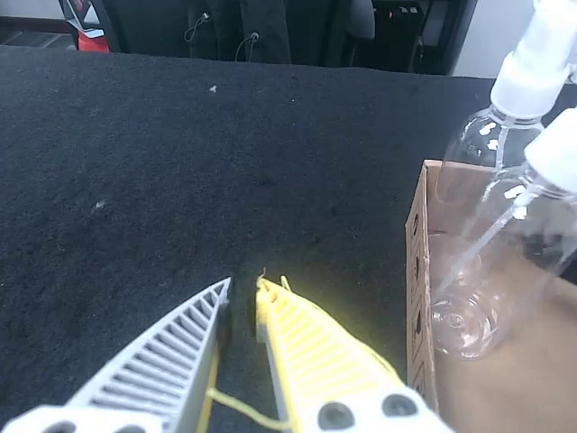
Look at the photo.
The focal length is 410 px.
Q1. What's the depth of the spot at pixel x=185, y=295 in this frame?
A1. 259 mm from the camera.

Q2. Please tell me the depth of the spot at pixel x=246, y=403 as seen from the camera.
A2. The spot at pixel x=246, y=403 sits about 213 mm away.

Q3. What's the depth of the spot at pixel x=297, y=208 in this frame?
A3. Somewhere near 312 mm.

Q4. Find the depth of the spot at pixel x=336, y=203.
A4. Around 314 mm.

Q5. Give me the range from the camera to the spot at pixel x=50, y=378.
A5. Depth: 223 mm.

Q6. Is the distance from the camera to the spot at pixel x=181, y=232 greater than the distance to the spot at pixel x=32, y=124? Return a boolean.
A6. False

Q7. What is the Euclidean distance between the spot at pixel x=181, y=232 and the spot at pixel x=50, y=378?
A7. approx 119 mm

